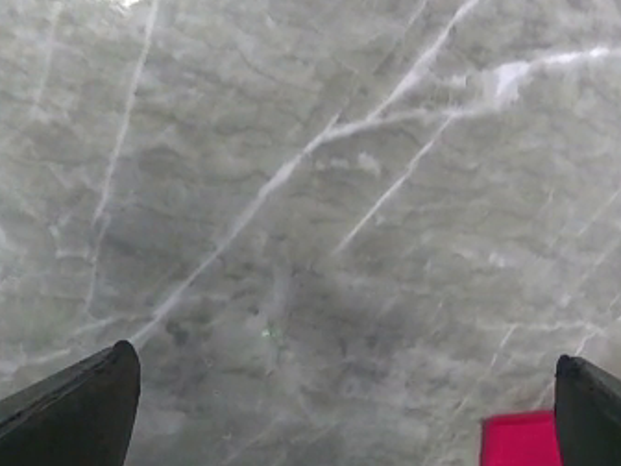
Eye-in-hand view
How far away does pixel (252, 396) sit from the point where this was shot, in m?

0.234 metres or so.

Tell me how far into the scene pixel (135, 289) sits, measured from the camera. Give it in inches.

Pixel (135, 289) sits about 8.6 inches away.

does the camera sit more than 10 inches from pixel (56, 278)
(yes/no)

No.

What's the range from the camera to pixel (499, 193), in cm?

Close to 24.7 centimetres.

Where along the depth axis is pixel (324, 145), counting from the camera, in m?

About 0.226 metres from the camera.

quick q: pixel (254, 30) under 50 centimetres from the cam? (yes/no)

Yes.

